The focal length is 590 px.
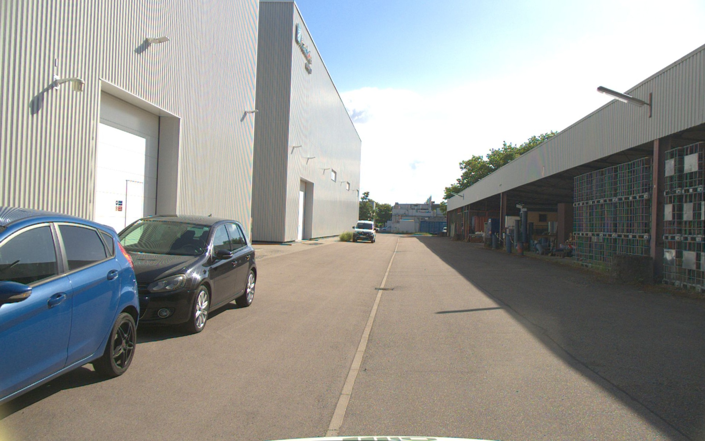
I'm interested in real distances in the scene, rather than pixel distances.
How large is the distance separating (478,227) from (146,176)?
48783mm

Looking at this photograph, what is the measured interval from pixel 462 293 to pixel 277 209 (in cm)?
2446

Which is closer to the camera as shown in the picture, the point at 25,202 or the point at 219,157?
the point at 25,202

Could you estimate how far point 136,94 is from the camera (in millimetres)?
15807

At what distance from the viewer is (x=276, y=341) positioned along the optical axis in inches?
309

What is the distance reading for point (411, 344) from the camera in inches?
312

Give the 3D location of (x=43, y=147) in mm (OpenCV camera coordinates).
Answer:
(-6279, -1321, 11824)

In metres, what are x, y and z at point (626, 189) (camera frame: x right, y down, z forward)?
(8.75, -0.84, 19.30)

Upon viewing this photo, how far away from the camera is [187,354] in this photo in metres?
6.75

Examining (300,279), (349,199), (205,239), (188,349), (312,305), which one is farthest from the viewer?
(349,199)

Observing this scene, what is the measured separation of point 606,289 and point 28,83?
13471 millimetres

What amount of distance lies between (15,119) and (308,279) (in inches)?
317

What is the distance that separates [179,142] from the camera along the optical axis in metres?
19.0

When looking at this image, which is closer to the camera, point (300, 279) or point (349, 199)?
point (300, 279)

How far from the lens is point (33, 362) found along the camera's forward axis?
13.6 ft

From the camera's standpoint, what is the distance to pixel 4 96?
10653 mm

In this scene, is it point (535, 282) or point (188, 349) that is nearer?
point (188, 349)

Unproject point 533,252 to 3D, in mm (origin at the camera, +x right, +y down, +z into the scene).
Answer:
(9358, 1795, 31612)

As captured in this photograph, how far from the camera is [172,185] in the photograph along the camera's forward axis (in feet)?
62.4

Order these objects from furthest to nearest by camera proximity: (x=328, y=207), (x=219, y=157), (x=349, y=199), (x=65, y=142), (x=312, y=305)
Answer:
(x=349, y=199) > (x=328, y=207) > (x=219, y=157) > (x=65, y=142) > (x=312, y=305)

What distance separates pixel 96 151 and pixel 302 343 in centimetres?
855

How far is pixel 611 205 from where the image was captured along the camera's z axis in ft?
66.4

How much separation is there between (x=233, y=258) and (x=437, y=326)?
330 cm
